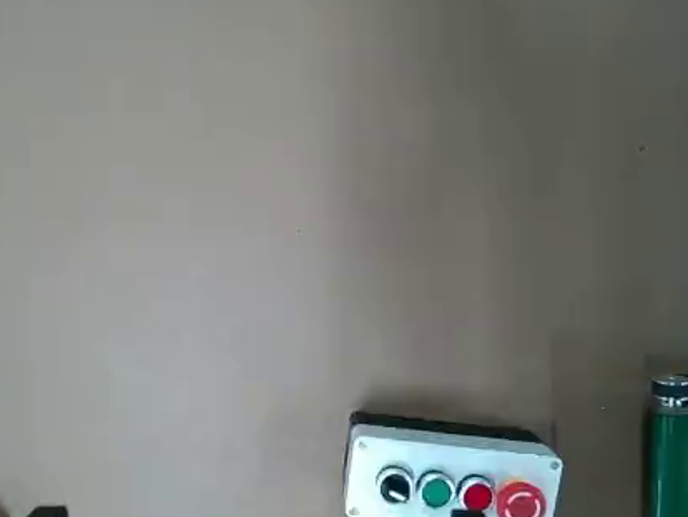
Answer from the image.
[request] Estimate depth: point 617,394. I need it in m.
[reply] Roughly 0.589 m.
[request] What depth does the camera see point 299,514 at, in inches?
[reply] 22.8 in.
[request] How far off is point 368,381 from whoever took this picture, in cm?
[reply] Somewhere near 57.6 cm.
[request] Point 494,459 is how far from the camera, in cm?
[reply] About 51.9 cm.
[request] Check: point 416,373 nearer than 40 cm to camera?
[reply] No
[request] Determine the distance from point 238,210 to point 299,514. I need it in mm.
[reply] That's roughly 284 mm.
